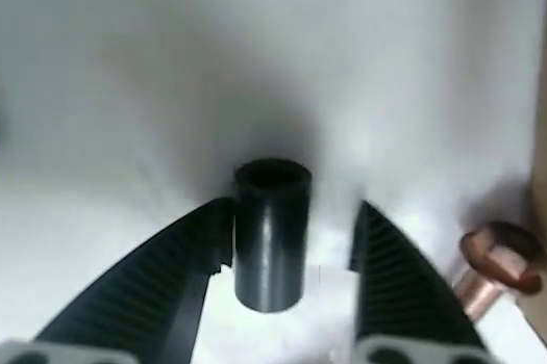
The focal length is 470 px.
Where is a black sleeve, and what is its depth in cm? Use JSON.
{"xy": [273, 235], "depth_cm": 11.8}
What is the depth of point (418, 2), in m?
0.103
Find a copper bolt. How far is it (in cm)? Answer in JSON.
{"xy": [496, 269], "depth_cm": 12.8}
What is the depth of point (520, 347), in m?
0.153
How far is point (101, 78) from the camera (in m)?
0.110
